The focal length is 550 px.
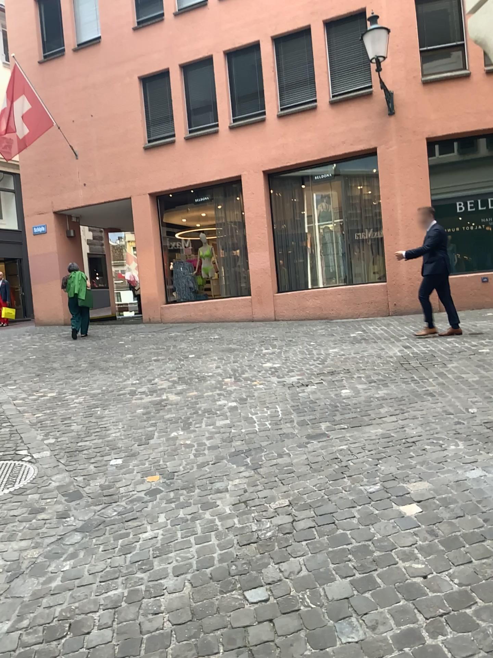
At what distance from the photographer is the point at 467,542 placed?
7.43 ft

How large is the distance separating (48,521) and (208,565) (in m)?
1.16

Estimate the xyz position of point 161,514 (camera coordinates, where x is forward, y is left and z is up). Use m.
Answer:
(2.98, 0.46, -1.05)

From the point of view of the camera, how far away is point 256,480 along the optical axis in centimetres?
325

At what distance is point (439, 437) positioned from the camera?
3533mm

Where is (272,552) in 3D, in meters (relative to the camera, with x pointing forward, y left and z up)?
(2.41, -0.12, -1.02)

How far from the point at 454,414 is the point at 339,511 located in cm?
174

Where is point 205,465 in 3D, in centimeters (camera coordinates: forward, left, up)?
(365, 27, -95)

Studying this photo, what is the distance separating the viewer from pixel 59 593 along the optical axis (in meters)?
2.38

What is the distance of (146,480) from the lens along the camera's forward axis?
3.50 metres

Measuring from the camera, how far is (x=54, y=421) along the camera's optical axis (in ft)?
16.4

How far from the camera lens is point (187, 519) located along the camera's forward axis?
2.87 m

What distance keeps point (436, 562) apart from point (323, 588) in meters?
0.46

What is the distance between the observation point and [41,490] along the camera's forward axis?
351cm

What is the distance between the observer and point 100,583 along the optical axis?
94.9 inches

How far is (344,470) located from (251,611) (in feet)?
4.20
